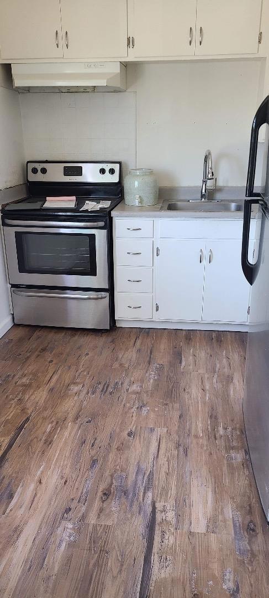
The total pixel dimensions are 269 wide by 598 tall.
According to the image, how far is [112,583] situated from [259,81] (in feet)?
10.0

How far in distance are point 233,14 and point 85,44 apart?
0.93m

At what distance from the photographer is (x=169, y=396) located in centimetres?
243

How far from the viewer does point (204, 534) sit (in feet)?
5.22

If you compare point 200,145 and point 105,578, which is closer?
point 105,578

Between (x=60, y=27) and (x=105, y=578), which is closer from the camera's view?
(x=105, y=578)

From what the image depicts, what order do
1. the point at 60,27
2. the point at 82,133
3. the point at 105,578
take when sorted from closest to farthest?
the point at 105,578 → the point at 60,27 → the point at 82,133

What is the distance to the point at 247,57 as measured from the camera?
2.84m

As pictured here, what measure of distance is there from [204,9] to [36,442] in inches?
105

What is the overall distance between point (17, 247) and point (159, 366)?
126 centimetres

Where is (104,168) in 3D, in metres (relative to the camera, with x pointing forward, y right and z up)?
(3.40, -0.22, 0.98)

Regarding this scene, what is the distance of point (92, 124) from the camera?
3377 mm

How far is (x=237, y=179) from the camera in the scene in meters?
3.36

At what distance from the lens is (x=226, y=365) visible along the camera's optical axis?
8.99 feet

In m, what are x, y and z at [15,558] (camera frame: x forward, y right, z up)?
(1.51, -0.40, -0.86)

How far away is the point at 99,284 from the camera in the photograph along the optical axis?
3072mm

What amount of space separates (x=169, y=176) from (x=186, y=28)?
0.98 m

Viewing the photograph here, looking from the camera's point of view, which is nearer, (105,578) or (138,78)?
(105,578)

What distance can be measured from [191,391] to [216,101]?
206 cm

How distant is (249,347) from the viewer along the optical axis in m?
2.12

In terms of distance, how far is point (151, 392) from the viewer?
246 centimetres

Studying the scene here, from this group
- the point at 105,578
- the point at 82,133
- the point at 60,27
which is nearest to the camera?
the point at 105,578

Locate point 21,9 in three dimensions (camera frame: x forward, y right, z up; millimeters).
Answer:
(2891, -718, 1838)
